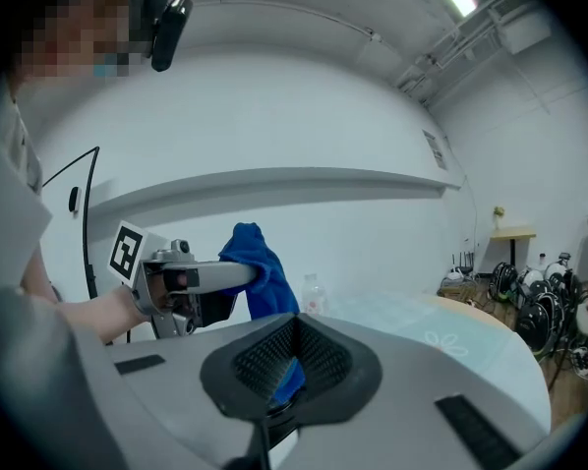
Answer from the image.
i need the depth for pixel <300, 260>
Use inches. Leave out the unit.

33.3

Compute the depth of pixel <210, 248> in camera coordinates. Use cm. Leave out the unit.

72.2

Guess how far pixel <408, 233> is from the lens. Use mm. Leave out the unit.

1129

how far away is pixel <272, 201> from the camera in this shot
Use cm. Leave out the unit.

83.8

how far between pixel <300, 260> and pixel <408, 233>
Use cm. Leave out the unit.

103.8

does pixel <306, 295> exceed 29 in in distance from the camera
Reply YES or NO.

NO

